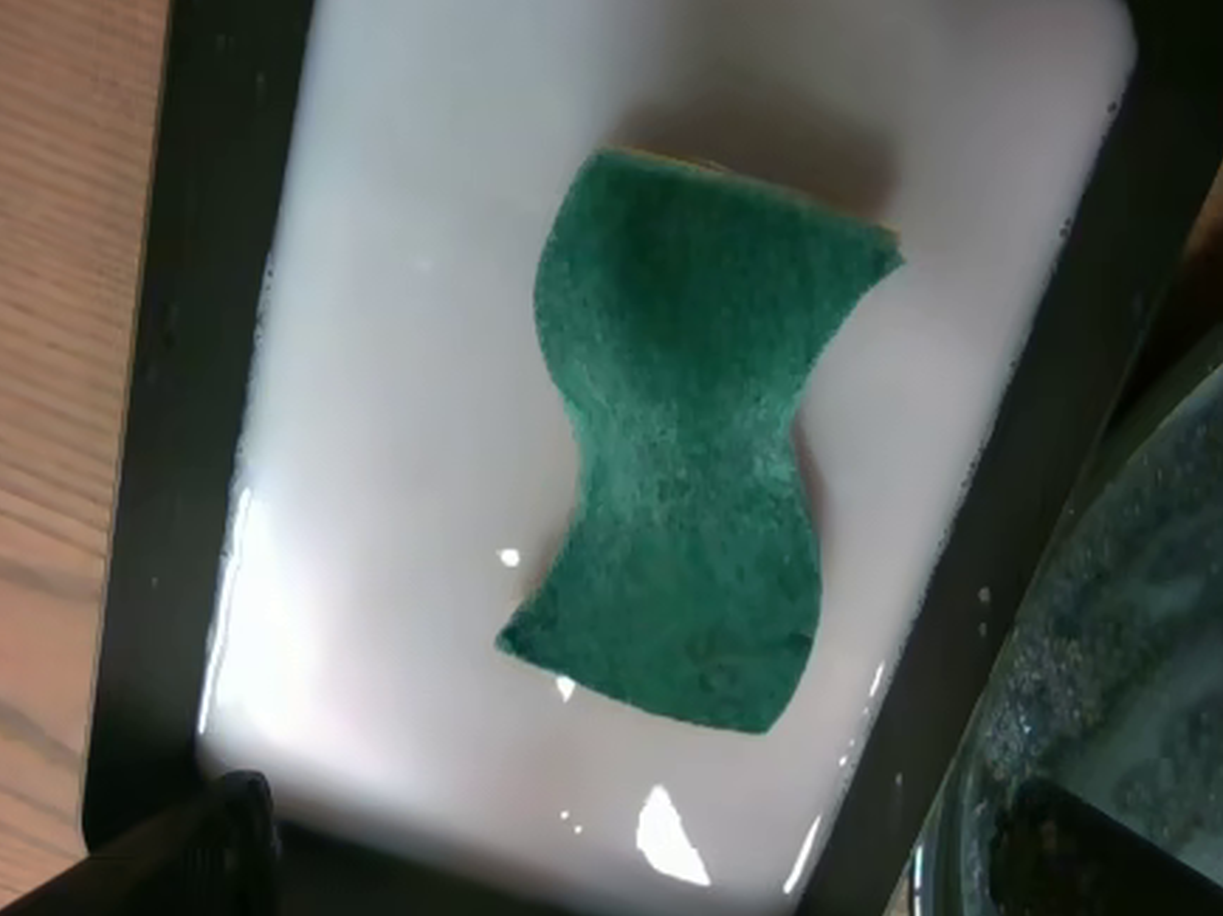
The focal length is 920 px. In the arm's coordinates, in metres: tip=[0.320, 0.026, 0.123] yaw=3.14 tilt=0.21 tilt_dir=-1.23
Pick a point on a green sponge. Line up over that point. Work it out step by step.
Green sponge: at (686, 446)
Spot straight below the gripper: (671, 535)
Error right in the image ≈ 0.003 m
Error up in the image ≈ 0.020 m
Image right, in the arm's axes = (cos(yaw), sin(yaw)) = (cos(3.14), sin(3.14)) = (-1.000, 0.002)
Image up, in the arm's axes = (-sin(yaw), cos(yaw)) = (-0.002, -1.000)
Move = error right × image right + error up × image up = 0.003 × (-1.000, 0.002) + 0.020 × (-0.002, -1.000) = (-0.003, -0.020) m
New position = tip + move = (0.320, 0.026) + (-0.003, -0.020) = (0.317, 0.006) m
Length of the move = √((-0.003)² + (-0.020)²) = 0.02022 m
Lined up to begin with (within 0.02 m)? 0.02022 ≥ 0.02, so no
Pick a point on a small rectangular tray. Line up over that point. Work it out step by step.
Small rectangular tray: at (184, 415)
Spot straight below the gripper: (671, 535)
Error right in the image ≈ -0.109 m
Error up in the image ≈ 0.024 m
Image right, in the arm's axes = (cos(yaw), sin(yaw)) = (cos(3.14), sin(3.14)) = (-1.000, 0.002)
Image up, in the arm's axes = (-sin(yaw), cos(yaw)) = (-0.002, -1.000)
Move = error right × image right + error up × image up = -0.109 × (-1.000, 0.002) + 0.024 × (-0.002, -1.000) = (0.109, -0.024) m
New position = tip + move = (0.320, 0.026) + (0.109, -0.024) = (0.429, 0.002) m
Length of the move = √(0.109² + (-0.024)²) = 0.112 m
Lined up to begin with (within 0.02 m)? 0.112 ≥ 0.02, so no
